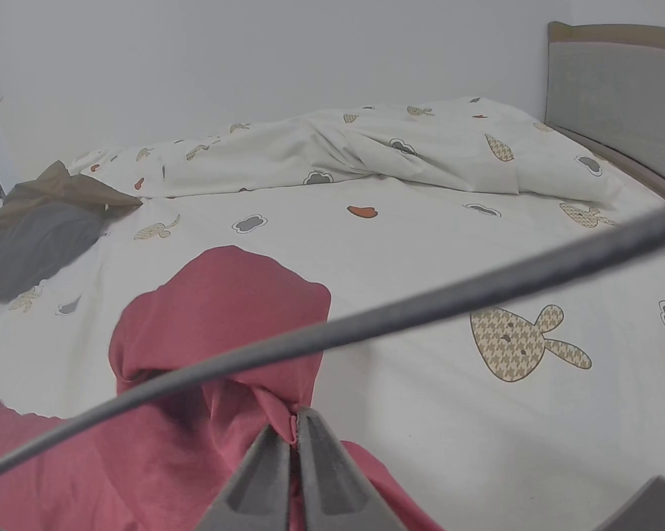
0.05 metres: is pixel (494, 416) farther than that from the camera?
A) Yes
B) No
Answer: A)
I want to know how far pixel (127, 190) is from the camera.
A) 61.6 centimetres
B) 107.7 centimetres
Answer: A)
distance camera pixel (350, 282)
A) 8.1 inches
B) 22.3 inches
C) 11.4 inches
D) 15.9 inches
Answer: A)
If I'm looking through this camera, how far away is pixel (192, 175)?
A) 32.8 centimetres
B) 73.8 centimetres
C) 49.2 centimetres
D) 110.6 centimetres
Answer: C)
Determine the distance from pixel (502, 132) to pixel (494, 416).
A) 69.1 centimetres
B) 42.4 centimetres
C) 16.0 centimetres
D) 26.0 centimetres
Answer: B)
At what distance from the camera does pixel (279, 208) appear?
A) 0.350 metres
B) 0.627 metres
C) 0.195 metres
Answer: A)
